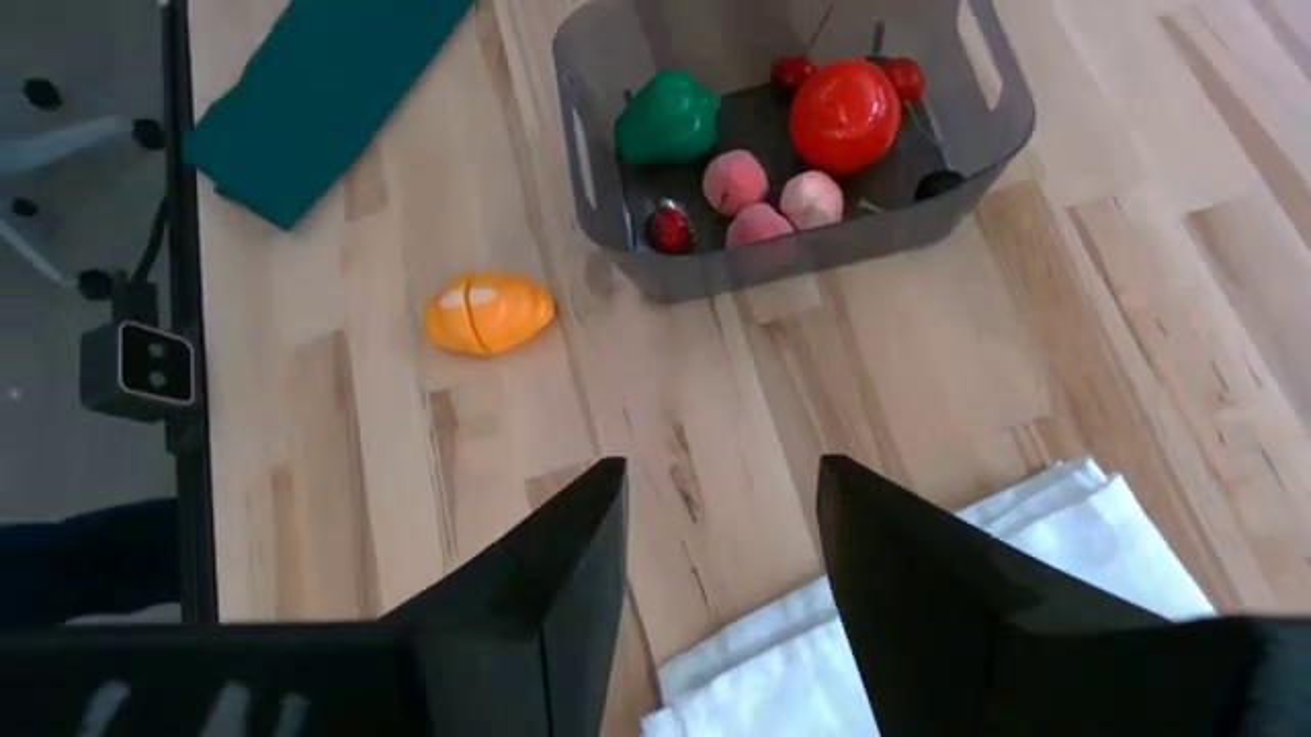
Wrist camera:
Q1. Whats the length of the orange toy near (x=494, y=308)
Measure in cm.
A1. Approximately 6.8 centimetres.

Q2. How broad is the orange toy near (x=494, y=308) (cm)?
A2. Probably around 4.3 centimetres.

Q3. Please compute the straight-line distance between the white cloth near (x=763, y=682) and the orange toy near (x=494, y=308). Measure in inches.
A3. 8.7 inches

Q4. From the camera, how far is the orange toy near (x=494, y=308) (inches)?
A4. 13.5 inches from the camera.

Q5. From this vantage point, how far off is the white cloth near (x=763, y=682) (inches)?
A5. It's about 11.4 inches away.

